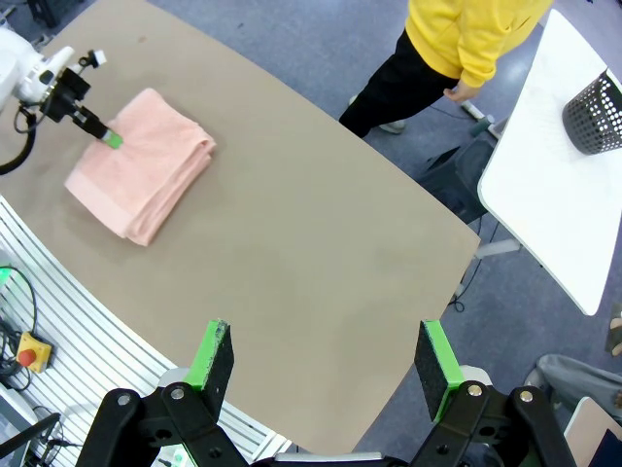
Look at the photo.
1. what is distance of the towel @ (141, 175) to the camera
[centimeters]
57.8 cm, roughly.
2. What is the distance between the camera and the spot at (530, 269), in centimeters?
181.1 cm from the camera.
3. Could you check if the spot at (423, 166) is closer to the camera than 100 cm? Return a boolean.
false
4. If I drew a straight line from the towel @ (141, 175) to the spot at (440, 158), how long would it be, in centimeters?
Looks like 142.7 cm.
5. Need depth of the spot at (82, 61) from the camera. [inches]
Roughly 18.1 in.
